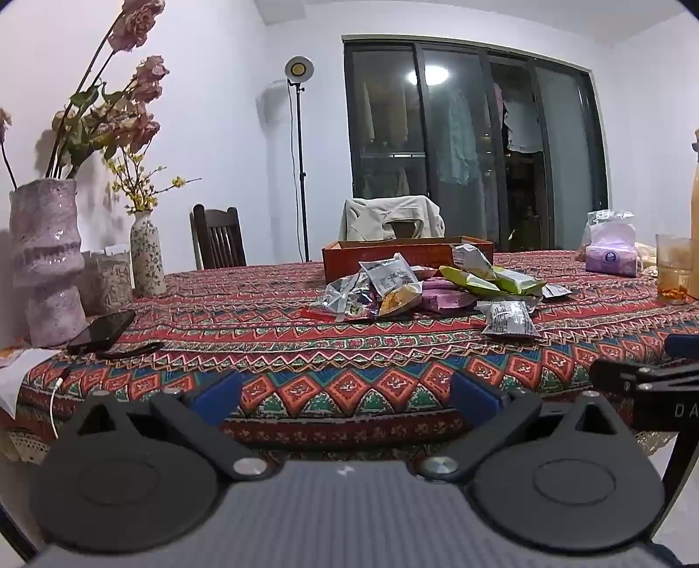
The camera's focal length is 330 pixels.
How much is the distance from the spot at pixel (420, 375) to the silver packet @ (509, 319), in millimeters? 118 mm
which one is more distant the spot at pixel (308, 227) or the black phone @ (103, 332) the spot at pixel (308, 227)
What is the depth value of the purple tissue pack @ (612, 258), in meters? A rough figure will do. 0.55 m
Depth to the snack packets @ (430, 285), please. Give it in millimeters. 456 mm
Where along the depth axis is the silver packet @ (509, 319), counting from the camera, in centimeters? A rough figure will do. 29 cm
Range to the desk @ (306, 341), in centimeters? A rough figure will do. 33 cm
